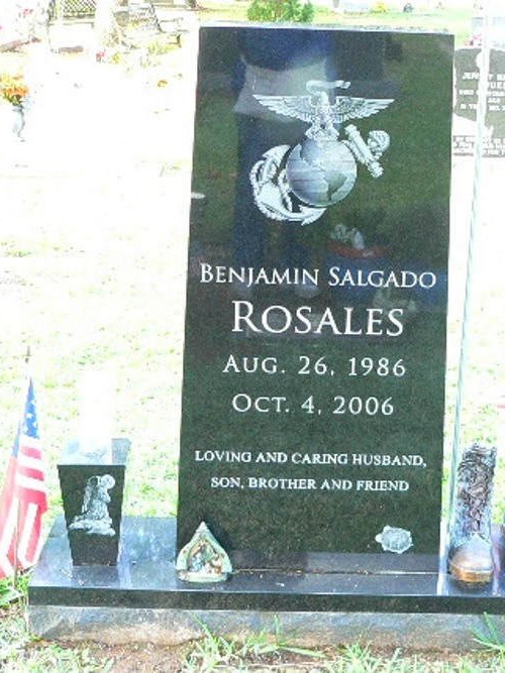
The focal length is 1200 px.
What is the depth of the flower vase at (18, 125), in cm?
1285.2
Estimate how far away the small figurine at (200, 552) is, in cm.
396.3
